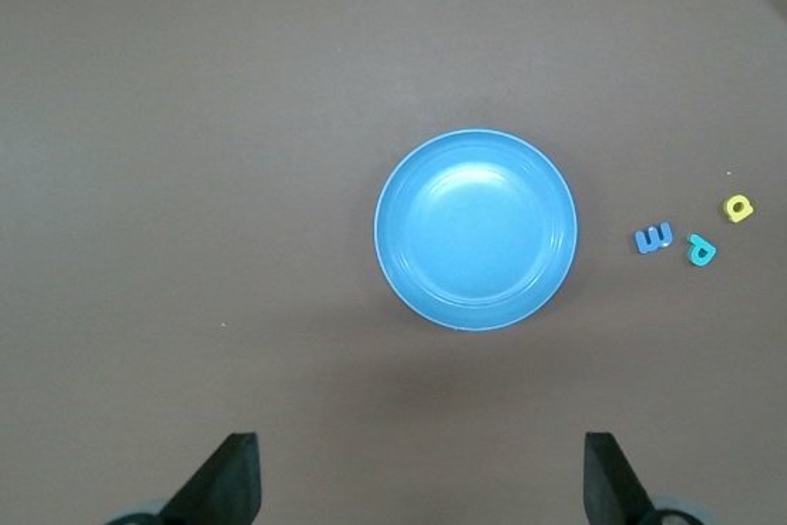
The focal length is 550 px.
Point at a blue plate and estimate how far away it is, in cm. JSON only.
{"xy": [474, 215], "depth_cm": 55.4}
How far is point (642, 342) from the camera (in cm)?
57.8
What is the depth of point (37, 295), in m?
0.562
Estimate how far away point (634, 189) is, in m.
0.562
